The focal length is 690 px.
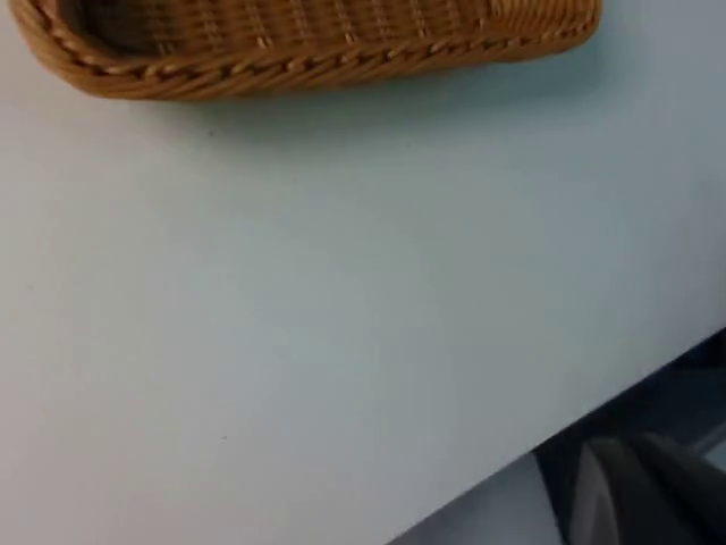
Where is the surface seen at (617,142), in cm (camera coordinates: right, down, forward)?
(16.9, -9.6, 47.3)

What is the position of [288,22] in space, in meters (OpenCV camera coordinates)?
(-0.039, -0.131, 0.350)

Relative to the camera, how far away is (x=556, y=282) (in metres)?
0.434

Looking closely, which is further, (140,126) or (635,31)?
(635,31)

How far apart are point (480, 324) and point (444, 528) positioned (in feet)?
0.375

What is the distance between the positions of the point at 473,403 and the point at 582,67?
0.238 m

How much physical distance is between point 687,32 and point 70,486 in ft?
1.672

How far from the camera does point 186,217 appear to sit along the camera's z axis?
1.065 feet

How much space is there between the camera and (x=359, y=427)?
357 millimetres

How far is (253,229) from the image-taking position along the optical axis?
0.340 metres

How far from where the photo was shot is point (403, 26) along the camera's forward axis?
1.258 feet

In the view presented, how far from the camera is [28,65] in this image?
0.987 feet

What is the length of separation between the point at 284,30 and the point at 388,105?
7.2cm

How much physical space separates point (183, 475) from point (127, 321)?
7.2 cm

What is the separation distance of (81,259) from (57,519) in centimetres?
10.7

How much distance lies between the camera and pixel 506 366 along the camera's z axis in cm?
40.8

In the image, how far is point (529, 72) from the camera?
0.442 m

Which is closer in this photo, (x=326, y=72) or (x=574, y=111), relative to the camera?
(x=326, y=72)

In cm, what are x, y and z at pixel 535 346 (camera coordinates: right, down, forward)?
(10.2, 3.7, 42.0)

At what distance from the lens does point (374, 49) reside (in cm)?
31.7

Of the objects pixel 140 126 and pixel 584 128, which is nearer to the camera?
pixel 140 126
